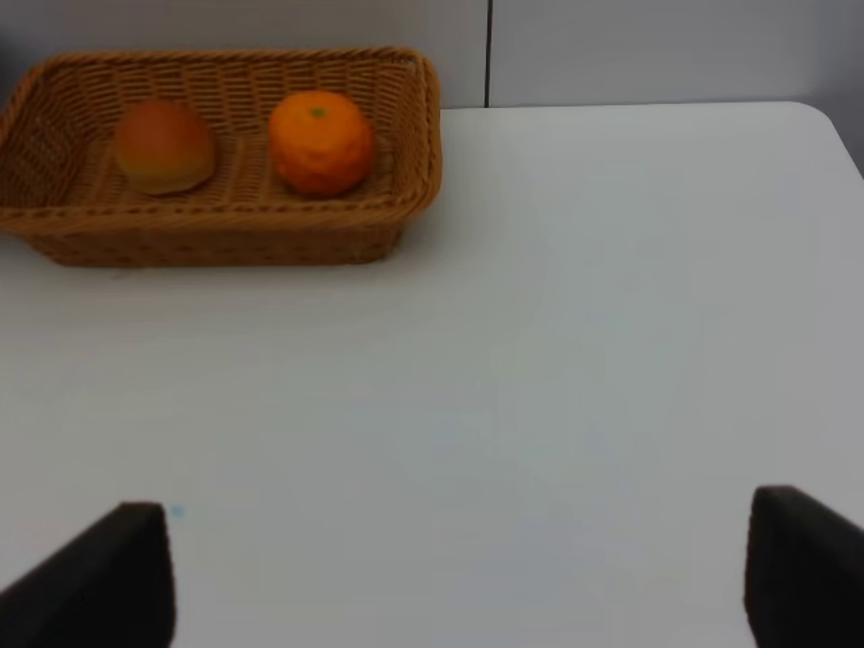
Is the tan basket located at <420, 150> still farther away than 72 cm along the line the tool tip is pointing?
no
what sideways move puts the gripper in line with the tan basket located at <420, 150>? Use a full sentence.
With respect to the gripper tips, the lateral displacement of the tan basket located at <420, 150> is 1 cm to the left.
